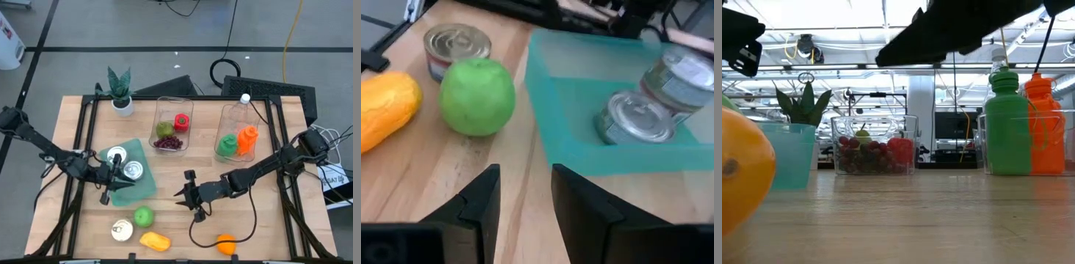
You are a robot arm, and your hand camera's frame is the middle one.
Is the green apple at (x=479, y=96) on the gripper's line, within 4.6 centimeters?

Yep.

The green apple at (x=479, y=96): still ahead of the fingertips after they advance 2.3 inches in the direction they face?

Yep.

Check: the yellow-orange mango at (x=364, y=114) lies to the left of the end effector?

Yep.

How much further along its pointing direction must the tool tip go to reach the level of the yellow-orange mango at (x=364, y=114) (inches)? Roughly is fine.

4 inches.

